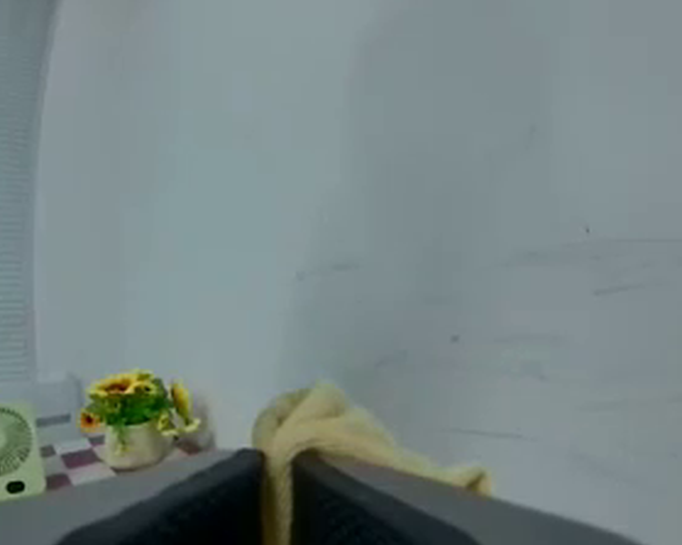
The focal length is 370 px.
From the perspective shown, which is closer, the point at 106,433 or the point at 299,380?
the point at 299,380

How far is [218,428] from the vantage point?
59.1cm

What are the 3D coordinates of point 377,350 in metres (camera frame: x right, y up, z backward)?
(0.039, -0.081, -0.379)

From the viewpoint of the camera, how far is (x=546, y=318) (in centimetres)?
27.5

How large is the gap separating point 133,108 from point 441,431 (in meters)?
1.135

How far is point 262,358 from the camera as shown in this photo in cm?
50.9

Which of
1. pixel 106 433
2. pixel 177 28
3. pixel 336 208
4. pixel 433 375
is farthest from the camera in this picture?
pixel 177 28

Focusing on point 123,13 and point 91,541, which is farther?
point 123,13

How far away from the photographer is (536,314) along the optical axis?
280mm

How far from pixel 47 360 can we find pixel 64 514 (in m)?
1.106

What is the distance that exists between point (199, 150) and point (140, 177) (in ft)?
1.097

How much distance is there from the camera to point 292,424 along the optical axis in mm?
115

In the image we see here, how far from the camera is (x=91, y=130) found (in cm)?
97.1

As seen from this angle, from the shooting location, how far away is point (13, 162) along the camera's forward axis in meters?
0.799

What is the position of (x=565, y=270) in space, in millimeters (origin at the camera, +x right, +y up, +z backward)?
(171, 2, -266)

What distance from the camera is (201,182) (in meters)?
0.634

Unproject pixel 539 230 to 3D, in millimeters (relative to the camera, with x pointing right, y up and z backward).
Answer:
(156, 32, -279)

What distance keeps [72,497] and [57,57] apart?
4.634 feet

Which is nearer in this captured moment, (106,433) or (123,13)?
(106,433)

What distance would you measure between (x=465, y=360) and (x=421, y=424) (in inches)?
3.09

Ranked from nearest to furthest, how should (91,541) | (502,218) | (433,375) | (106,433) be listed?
1. (91,541)
2. (502,218)
3. (433,375)
4. (106,433)

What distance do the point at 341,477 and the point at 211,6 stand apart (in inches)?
34.03

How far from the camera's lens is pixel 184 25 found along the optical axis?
2.380 feet
